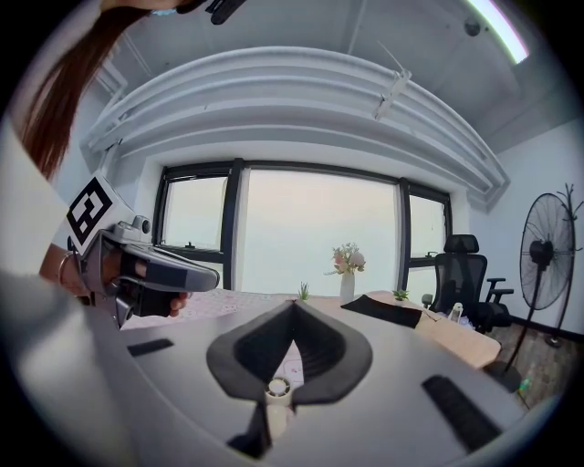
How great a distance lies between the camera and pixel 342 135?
3.057ft

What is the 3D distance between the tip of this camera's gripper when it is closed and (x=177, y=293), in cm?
13.7

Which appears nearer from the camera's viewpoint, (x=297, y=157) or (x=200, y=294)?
(x=200, y=294)

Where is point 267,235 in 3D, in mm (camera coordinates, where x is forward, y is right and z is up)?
(1212, -236, -22)

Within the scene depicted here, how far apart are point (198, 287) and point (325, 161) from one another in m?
1.308

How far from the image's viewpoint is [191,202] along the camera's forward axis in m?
1.176

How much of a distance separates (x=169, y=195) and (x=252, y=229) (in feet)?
3.451

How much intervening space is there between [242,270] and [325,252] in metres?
0.773

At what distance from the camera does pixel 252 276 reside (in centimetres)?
119.2

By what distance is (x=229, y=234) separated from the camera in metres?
1.094

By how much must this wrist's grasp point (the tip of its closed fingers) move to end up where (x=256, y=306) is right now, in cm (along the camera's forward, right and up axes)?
(52.3, -18.0, -31.1)

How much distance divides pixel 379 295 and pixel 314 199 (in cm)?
93.6

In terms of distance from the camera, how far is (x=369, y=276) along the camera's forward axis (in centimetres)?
122.6

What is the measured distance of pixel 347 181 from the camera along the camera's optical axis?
1.269 m

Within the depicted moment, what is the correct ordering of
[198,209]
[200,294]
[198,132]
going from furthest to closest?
[198,209]
[198,132]
[200,294]

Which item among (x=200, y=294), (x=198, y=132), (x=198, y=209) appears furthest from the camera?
(x=198, y=209)

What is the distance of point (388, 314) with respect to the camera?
0.517 metres

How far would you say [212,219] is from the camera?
1178 mm

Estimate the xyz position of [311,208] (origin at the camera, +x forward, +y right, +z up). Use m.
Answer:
(1.237, 0.158, 0.228)

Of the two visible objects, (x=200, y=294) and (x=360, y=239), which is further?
(x=360, y=239)

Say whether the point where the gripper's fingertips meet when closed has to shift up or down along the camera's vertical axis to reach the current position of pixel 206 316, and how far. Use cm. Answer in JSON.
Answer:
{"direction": "down", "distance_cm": 29.3}

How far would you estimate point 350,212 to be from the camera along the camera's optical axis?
125.2 centimetres

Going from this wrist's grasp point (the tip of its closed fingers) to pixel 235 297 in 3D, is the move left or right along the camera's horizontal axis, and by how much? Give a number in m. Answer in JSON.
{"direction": "left", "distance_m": 0.316}

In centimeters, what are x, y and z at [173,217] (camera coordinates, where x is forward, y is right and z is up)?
(117.1, -126.6, 16.6)

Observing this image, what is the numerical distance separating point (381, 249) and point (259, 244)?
119.5 centimetres

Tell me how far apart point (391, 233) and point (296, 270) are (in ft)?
3.436

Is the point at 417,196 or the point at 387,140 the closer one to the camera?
the point at 387,140
